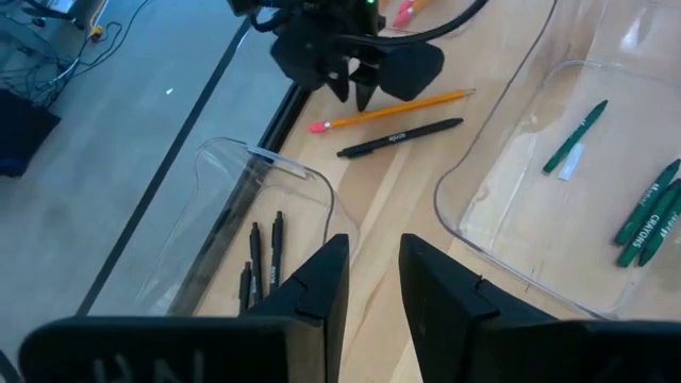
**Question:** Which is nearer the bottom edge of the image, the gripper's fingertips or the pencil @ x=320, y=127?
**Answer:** The gripper's fingertips are closer to the bottom edge than the pencil @ x=320, y=127.

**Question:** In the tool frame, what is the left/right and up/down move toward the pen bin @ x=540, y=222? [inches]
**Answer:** Move 7in right and 3in down.

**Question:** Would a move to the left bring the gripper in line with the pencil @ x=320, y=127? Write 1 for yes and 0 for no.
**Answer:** 1

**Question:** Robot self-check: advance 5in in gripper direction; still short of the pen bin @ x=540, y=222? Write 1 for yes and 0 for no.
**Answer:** 1

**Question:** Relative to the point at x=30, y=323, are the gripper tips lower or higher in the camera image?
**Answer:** The gripper tips are higher in the camera image.

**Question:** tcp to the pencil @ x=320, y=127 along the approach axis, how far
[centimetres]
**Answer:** 34cm or so.

